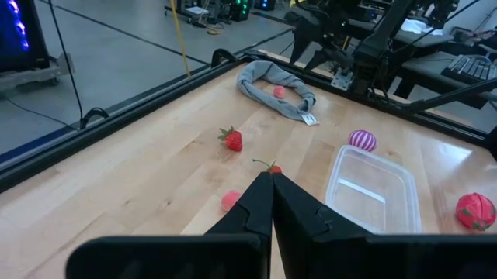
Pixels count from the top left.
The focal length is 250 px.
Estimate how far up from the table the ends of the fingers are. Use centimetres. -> 20.7
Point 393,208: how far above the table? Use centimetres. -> 0.0
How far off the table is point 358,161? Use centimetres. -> 2.5
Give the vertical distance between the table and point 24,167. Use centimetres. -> 1.6
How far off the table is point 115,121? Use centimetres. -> 1.5
